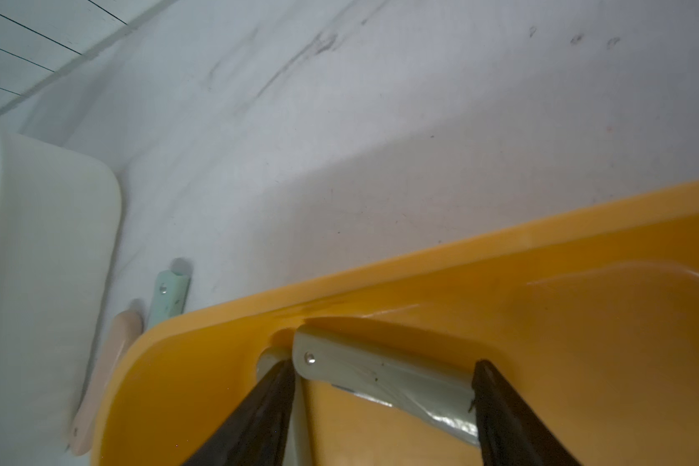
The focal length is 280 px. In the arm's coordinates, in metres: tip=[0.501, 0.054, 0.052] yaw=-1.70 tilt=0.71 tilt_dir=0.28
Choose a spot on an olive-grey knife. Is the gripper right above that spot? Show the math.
Olive-grey knife: pixel (375, 376)
Going straight down, the gripper lands at: (393, 367)
Error right in the image ~ -0.008 m
Error up in the image ~ -0.004 m
Image right, in the arm's axes = (cos(yaw), sin(yaw)) = (cos(-1.70), sin(-1.70)) = (-0.129, -0.992)
Image up, in the arm's axes = (-sin(yaw), cos(yaw)) = (0.992, -0.129)
Move = error right * image right + error up * image up = -0.008 * (-0.129, -0.992) + (-0.004) * (0.992, -0.129) = (-0.003, 0.008) m
New position = tip + move = (0.501, 0.054) + (-0.003, 0.008) = (0.498, 0.062) m
Distance to move = sqrt((-0.003)**2 + 0.008**2) = 0.009 m
Lined up (within 0.02 m)? 0.009 < 0.02, so yes
